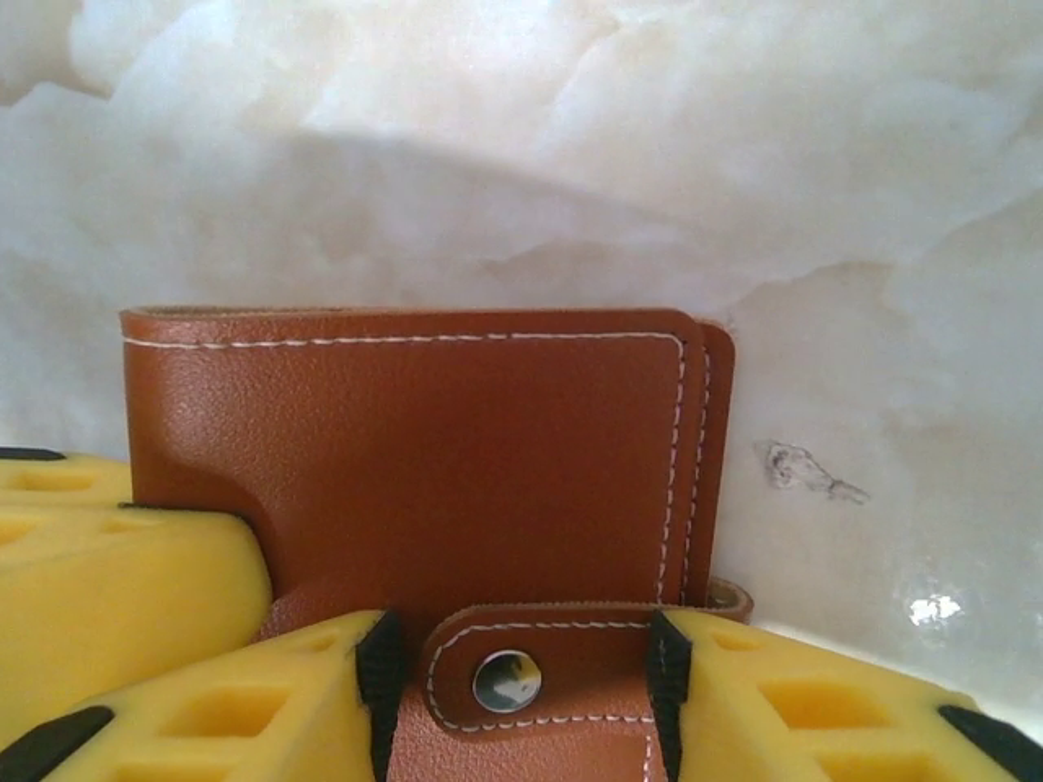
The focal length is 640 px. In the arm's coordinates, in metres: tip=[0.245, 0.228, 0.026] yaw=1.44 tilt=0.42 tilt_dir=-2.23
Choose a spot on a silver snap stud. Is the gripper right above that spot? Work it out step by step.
Silver snap stud: pixel (509, 680)
Going straight down, the gripper lands at: (526, 640)
Offset right in the picture ≈ -0.001 m
Offset up in the picture ≈ -0.003 m
Picture right, in the arm's axes = (cos(yaw), sin(yaw)) = (cos(1.44), sin(1.44)) = (0.130, 0.991)
Picture up, in the arm's axes = (-sin(yaw), cos(yaw)) = (-0.991, 0.130)
Move = offset right × picture right + offset up × picture up = -0.001 × (0.130, 0.991) + (-0.003) × (-0.991, 0.130) = (0.003, -0.001) m
Target = tip + move = (0.245, 0.228) + (0.003, -0.001) = (0.248, 0.227) m
Distance to move = √(0.003² + (-0.001)²) = 0.003 m
Lined up (within 0.02 m)? 0.003 < 0.02, so yes
